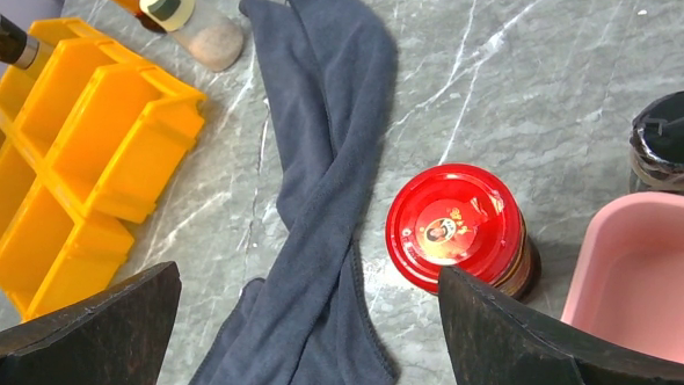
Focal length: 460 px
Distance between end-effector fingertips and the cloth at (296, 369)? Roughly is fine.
10 inches

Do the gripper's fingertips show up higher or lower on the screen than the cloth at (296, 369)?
higher

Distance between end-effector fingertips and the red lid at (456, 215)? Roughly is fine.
4 inches

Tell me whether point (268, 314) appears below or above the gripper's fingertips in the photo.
below

